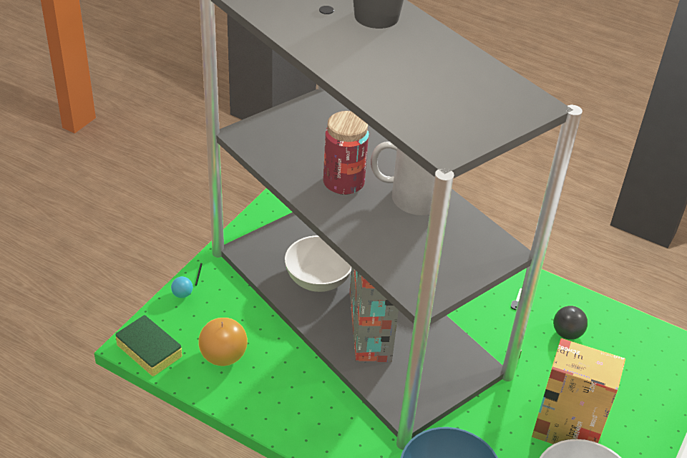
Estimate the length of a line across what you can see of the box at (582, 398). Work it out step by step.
Real size ≈ 9.3 cm
Edges: (546, 387), (610, 407)
Size in the image = sqrt((610 - 546)^2 + (407 - 387)^2) = 67 px
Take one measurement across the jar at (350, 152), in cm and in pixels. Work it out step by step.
Real size ≈ 6.2 cm
Edges: (324, 151), (366, 153)
Size in the image = sqrt((366 - 324)^2 + (153 - 151)^2) = 42 px
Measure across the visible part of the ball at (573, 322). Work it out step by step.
Real size ≈ 5.5 cm
Edges: (553, 322), (587, 322)
Size in the image = 587 - 553 = 34 px
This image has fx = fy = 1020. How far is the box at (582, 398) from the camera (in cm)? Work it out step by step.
Distance from the camera = focal length * real size / size in the image = 1020 * 9.3 / 67 = 141.6 cm
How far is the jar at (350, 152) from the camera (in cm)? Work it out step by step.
Distance from the camera = focal length * real size / size in the image = 1020 * 6.2 / 42 = 150.6 cm
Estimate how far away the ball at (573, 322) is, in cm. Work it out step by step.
Distance from the camera = focal length * real size / size in the image = 1020 * 5.5 / 34 = 165.0 cm
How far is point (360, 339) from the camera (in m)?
1.592
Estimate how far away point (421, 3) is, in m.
3.812
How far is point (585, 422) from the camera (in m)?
1.493
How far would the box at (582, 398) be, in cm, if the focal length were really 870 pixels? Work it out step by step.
Distance from the camera = focal length * real size / size in the image = 870 * 9.3 / 67 = 120.8 cm
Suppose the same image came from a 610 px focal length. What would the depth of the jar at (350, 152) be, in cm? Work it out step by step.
Distance from the camera = focal length * real size / size in the image = 610 * 6.2 / 42 = 90.0 cm
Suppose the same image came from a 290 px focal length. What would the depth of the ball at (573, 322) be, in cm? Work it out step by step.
Distance from the camera = focal length * real size / size in the image = 290 * 5.5 / 34 = 46.9 cm
